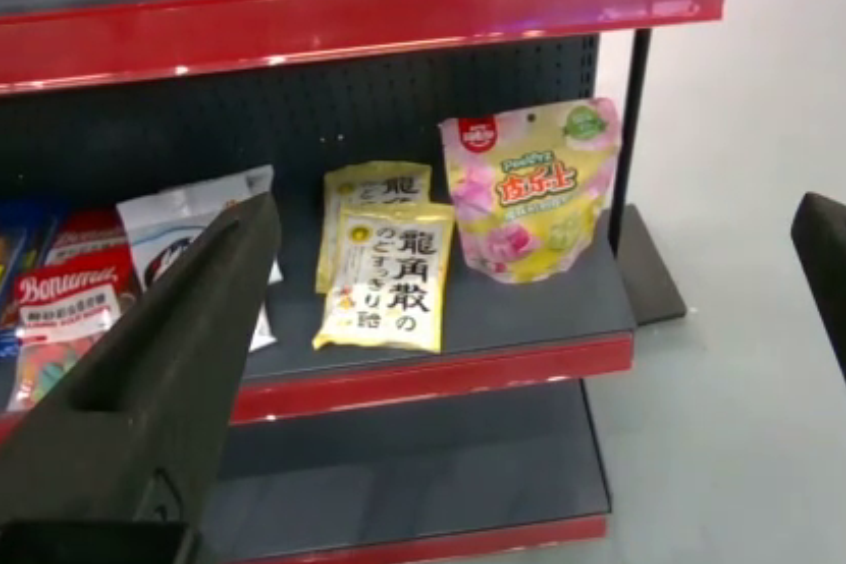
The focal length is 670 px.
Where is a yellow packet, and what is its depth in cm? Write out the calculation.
Location: (394, 237)
Edges: (335, 271), (442, 283)
Size in pixels = √((442 - 335)² + (283 - 271)²) = 108 px
True size ≈ 11.9 cm
Distance from the camera = focal length × true size / size in pixels = 670 × 11.9 / 108 = 73.8 cm
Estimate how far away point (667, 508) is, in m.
1.094
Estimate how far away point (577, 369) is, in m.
0.712
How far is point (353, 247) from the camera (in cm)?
75.3
